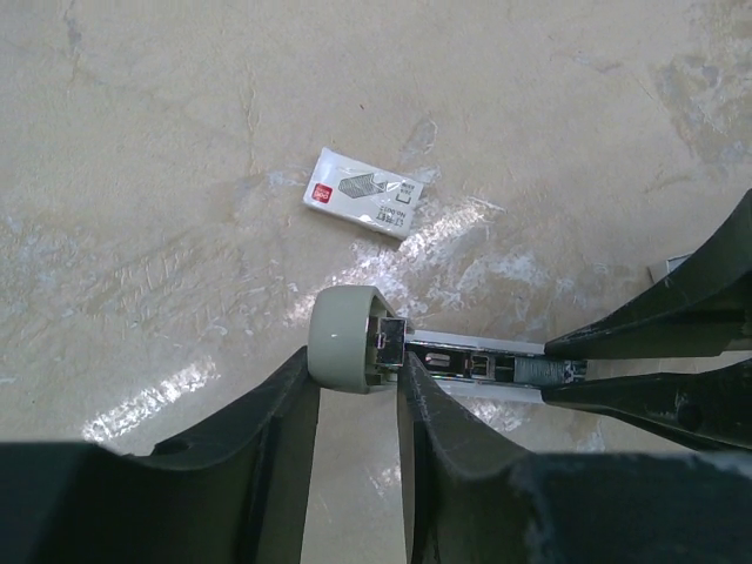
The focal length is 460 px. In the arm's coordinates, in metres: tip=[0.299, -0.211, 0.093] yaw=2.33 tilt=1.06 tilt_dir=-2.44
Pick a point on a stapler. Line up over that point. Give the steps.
Stapler: pixel (343, 338)
Going straight down, the gripper lands at: (358, 361)
Error right in the picture ≈ -0.006 m
Error up in the picture ≈ 0.006 m
Picture right, in the arm's axes = (cos(yaw), sin(yaw)) = (cos(2.33), sin(2.33)) = (-0.688, 0.725)
Picture up, in the arm's axes = (-sin(yaw), cos(yaw)) = (-0.725, -0.688)
Move = error right × picture right + error up × picture up = -0.006 × (-0.688, 0.725) + 0.006 × (-0.725, -0.688) = (0.000, -0.008) m
New position = tip + move = (0.299, -0.211) + (0.000, -0.008) = (0.299, -0.219) m
Distance to move = √(0.000² + (-0.008)²) = 0.008 m
Lined up already (within 0.02 m)? 0.008 < 0.02, so yes
